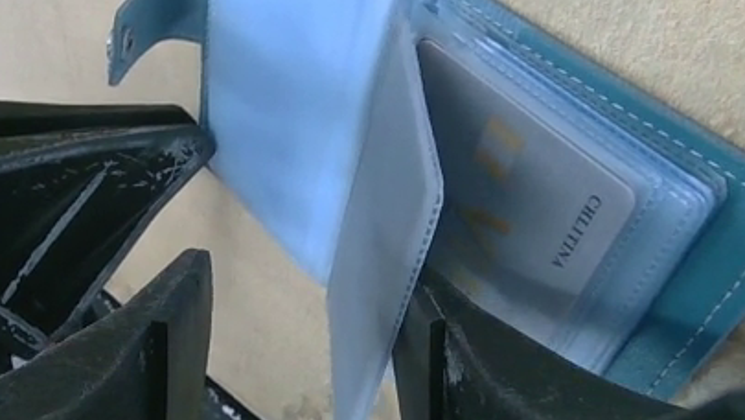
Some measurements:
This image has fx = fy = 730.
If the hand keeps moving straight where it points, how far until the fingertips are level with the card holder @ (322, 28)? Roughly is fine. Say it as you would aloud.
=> five centimetres
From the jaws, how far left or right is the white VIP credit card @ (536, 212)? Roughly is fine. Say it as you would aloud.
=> right: four centimetres
